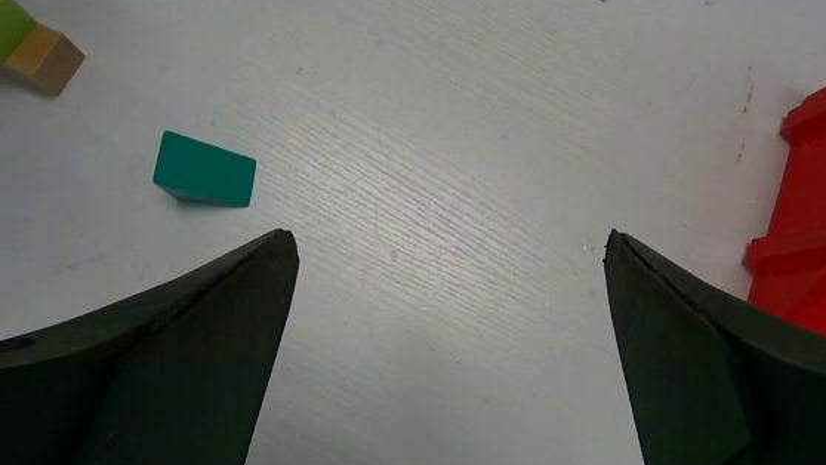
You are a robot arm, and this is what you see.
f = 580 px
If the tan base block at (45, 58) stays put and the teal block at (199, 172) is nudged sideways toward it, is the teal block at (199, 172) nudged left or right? left
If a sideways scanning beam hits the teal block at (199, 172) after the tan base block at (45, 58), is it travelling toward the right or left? right
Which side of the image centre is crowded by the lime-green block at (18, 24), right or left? left
